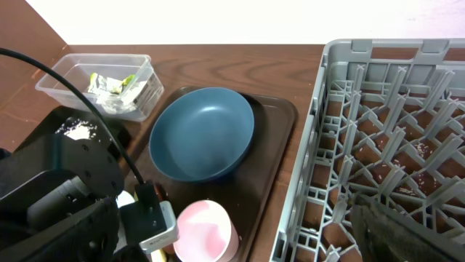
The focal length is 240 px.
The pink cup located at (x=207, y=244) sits 21 cm from the gripper's fingertips.
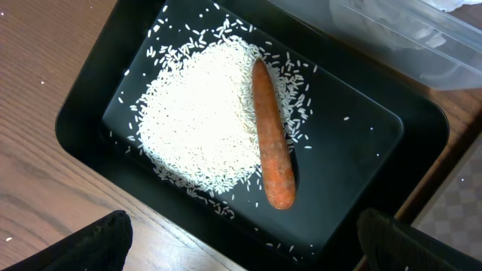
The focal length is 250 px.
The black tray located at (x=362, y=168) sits 17 cm from the gripper's fingertips.
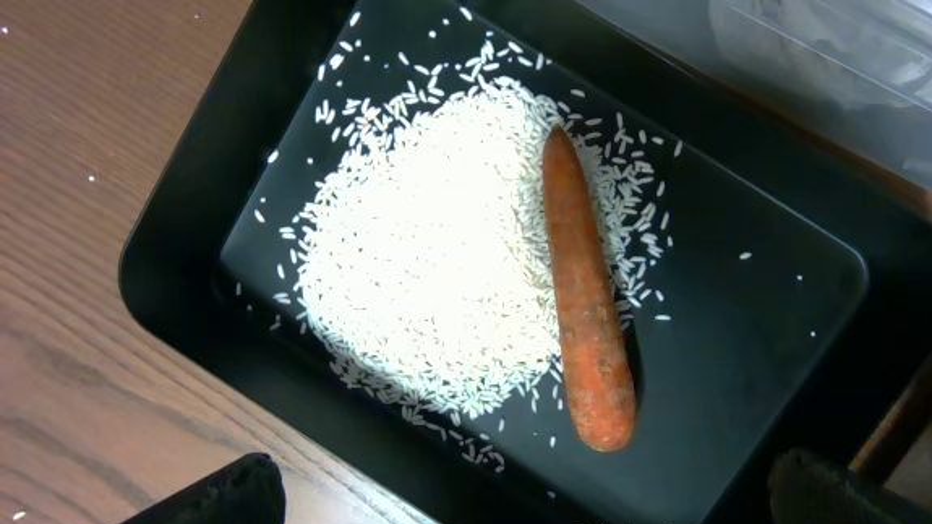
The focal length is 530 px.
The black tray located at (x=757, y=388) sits 16 cm from the gripper's fingertips.
